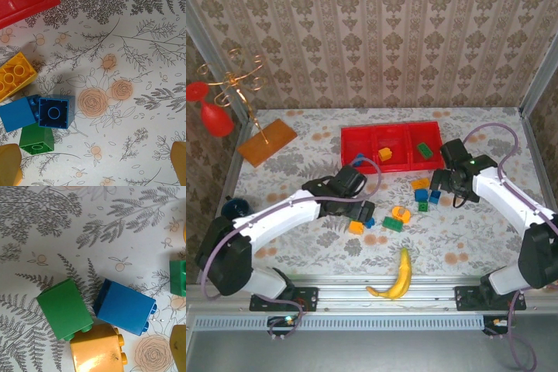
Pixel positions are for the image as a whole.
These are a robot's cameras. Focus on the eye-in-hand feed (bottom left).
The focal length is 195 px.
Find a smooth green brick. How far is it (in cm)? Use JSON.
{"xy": [64, 309], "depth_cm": 15.1}
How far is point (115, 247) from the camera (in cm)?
18.3
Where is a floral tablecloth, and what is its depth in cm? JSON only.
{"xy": [14, 220], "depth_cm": 18.1}
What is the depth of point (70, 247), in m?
0.182
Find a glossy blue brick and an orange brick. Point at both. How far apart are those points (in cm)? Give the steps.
Glossy blue brick: at (124, 307), depth ≈ 15.1 cm
Orange brick: at (96, 352), depth ≈ 15.2 cm
Offset in the image plane ≈ 4.1 cm
Depth offset = 15.2 − 15.1 = 0.1 cm
Distance = √(offset in the image plane² + depth offset²) = √(4.1² + 0.1²) = 4.1 cm
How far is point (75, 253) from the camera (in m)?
0.182
